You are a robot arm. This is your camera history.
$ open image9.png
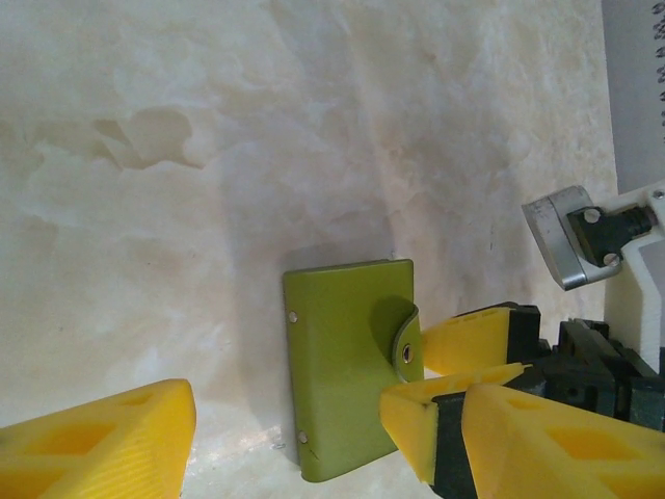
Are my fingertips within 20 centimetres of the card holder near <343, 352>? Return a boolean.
true
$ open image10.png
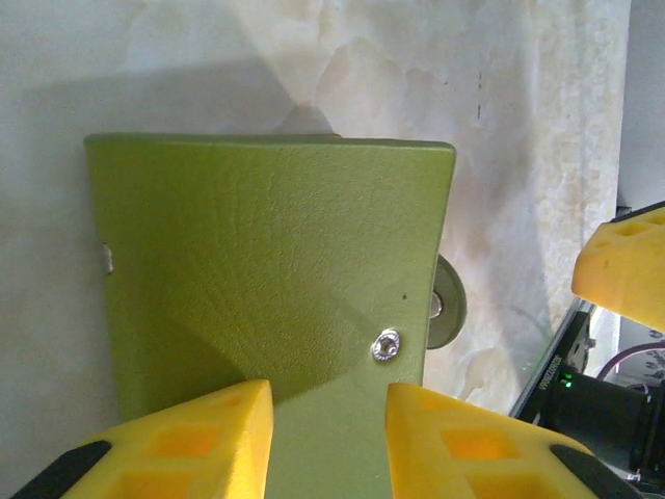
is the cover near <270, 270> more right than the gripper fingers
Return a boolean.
false
